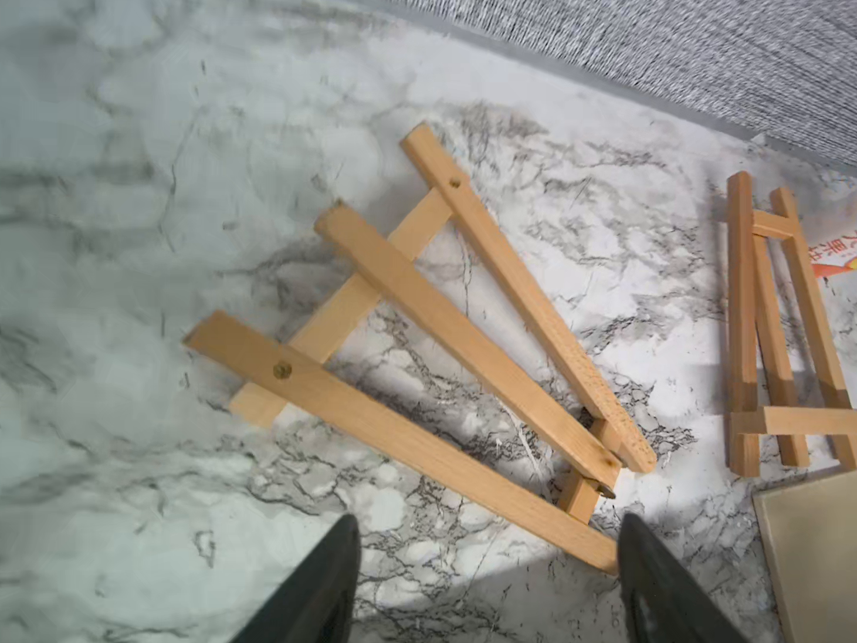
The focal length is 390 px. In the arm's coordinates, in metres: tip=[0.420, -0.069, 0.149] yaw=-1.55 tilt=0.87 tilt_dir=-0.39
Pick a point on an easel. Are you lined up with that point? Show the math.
Easel: at (785, 421)
Spot straight below the gripper: (372, 480)
Offset right in the picture ≈ 0.302 m
Offset up in the picture ≈ 0.033 m
Picture right, in the arm's axes = (cos(yaw), sin(yaw)) = (cos(-1.55), sin(-1.55)) = (0.021, -1.000)
Picture up, in the arm's axes = (-sin(yaw), cos(yaw)) = (1.000, 0.021)
Move = offset right · picture right + offset up · picture up = 0.302 · (0.021, -1.000) + 0.033 · (1.000, 0.021) = (0.039, -0.301) m
New position = tip + move = (0.420, -0.069) + (0.039, -0.301) = (0.459, -0.370) m
Length of the move = √(0.039² + (-0.301)²) = 0.304 m
Lined up (within 0.02 m)? 0.304 ≥ 0.02, so no
